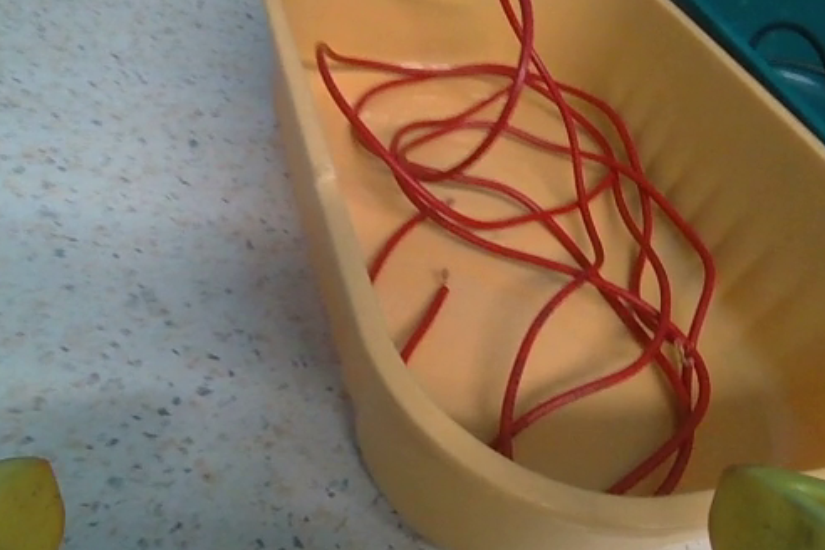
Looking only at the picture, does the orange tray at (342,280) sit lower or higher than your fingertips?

Higher.

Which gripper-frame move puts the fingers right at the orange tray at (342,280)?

0.8 centimetres to the left / 0.9 centimetres up / 4.9 centimetres forward.

